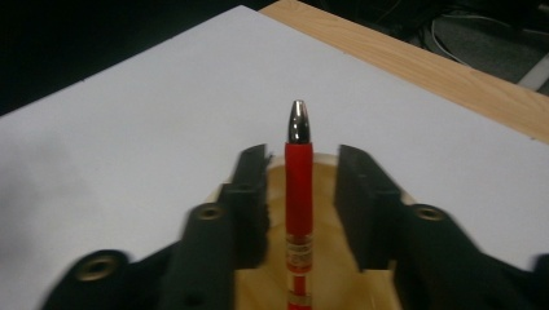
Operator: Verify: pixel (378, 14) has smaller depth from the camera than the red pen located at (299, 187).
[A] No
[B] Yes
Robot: A
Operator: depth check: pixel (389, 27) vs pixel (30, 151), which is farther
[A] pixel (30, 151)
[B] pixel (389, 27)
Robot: B
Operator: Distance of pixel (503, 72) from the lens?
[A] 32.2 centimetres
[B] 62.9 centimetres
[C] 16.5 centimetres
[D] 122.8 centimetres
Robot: D
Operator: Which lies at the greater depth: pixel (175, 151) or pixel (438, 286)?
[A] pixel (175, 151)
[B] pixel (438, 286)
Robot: A
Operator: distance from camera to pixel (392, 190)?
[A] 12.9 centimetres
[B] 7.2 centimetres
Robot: B
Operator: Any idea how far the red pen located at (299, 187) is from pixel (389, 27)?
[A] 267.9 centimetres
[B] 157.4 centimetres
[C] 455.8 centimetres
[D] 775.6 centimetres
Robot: B
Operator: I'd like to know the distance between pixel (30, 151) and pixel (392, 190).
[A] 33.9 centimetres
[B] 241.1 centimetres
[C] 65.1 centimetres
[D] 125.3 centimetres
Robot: A
